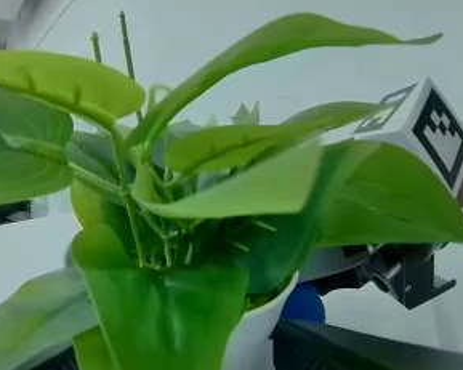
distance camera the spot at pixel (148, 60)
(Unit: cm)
107.6 cm
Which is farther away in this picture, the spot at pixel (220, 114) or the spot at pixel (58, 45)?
the spot at pixel (58, 45)
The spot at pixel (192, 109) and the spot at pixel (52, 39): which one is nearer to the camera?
the spot at pixel (192, 109)
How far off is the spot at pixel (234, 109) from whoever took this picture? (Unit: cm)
85.1 cm
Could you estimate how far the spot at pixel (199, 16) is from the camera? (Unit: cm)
89.6 cm
